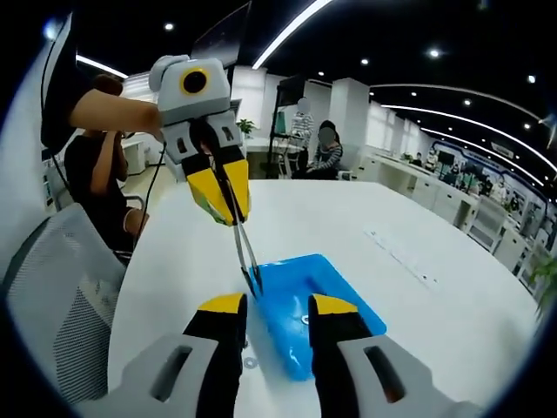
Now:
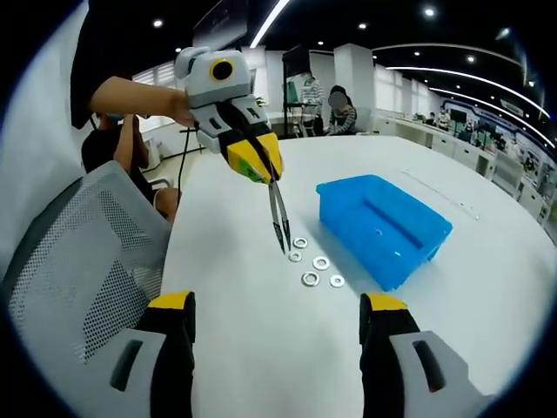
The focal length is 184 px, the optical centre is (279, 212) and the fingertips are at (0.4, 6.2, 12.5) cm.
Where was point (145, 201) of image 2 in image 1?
[102, 243]
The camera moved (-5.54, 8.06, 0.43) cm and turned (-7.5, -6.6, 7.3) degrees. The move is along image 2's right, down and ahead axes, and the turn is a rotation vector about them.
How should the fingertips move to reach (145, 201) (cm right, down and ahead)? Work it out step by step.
Match in image 1: (102, 243)
Lens distortion: too large to triangulate
Estimated depth ≈ 24.3 cm
Right of the camera ≈ -21.8 cm
Down from the camera ≈ -1.8 cm
From the fingertips = (right, down, depth) - fingertips = (-21.8, -1.8, 24.3) - (0.4, 6.2, 12.5) = (-22.2, -8.0, 11.8) cm
Would closing now pinch that exact spot? no
